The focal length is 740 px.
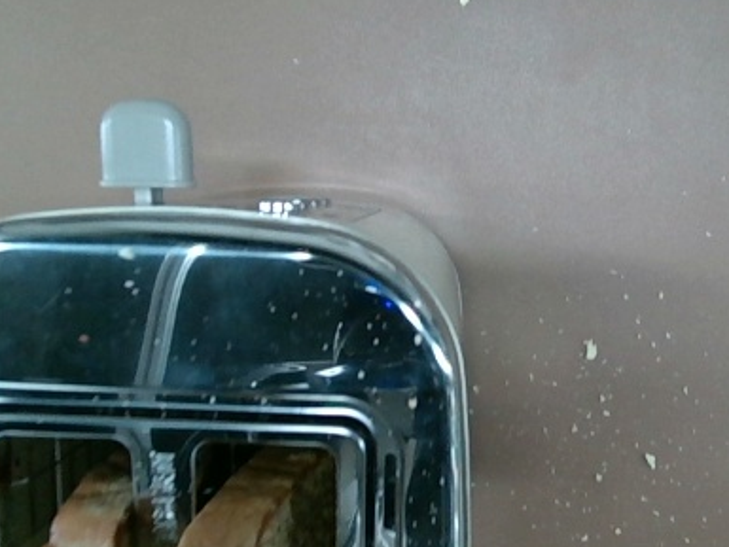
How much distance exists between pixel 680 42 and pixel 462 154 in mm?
114

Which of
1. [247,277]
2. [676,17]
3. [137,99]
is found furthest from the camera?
[137,99]

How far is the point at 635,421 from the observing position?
0.355 metres

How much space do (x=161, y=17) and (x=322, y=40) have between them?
0.249ft

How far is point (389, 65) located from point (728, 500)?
0.276 m

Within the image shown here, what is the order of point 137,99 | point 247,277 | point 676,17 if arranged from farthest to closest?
point 137,99
point 676,17
point 247,277

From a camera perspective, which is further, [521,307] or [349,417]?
[521,307]

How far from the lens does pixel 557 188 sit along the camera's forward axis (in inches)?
13.61

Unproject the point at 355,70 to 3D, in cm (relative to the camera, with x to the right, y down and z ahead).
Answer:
(-0.4, -9.5, 35.0)

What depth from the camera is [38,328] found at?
0.184 m

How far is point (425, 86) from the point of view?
0.347m

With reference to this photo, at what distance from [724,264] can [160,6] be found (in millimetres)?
295

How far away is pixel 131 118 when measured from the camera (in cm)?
22.9

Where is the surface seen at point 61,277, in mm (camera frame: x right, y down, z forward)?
(-71, 1, 182)

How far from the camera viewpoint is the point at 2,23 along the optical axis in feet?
1.198

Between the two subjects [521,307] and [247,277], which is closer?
[247,277]

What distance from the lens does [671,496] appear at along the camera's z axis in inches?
14.09

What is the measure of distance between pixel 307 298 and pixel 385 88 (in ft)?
0.647

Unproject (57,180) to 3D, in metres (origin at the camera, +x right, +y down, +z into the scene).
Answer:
(-0.147, -0.044, 0.372)

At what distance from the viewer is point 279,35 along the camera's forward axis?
0.351 meters

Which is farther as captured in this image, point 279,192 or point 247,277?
point 279,192

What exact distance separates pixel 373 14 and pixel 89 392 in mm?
230

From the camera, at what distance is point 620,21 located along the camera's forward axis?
13.11 inches
